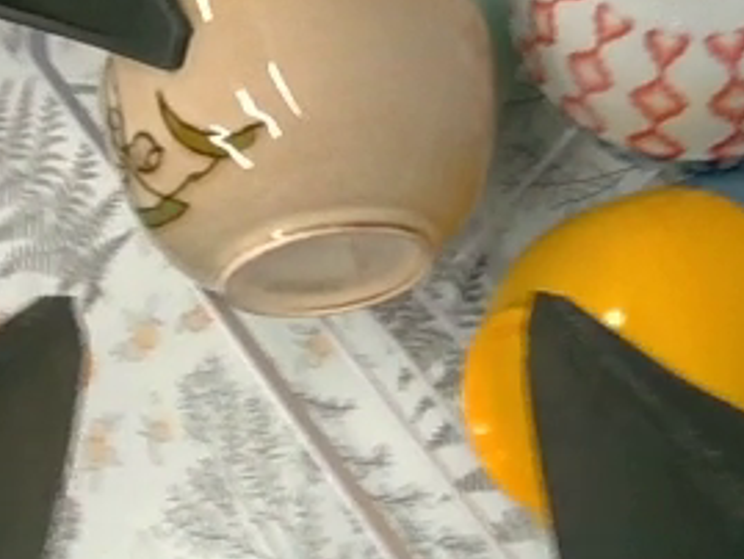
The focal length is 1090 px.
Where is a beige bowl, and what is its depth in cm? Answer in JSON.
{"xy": [305, 161], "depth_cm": 26.3}
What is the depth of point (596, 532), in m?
0.113
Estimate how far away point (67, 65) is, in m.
0.542
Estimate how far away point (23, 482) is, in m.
0.120
